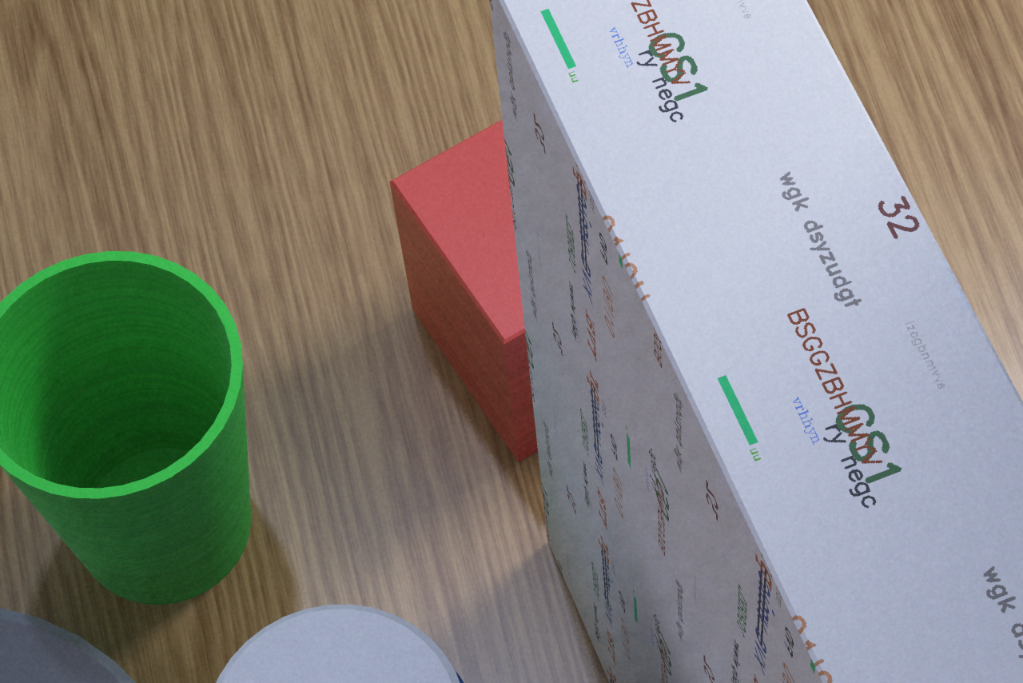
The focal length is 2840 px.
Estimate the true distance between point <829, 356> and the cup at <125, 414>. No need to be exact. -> 34 centimetres
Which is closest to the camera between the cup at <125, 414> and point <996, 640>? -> point <996, 640>
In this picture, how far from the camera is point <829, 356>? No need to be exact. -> 53 centimetres
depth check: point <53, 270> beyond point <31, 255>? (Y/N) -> N
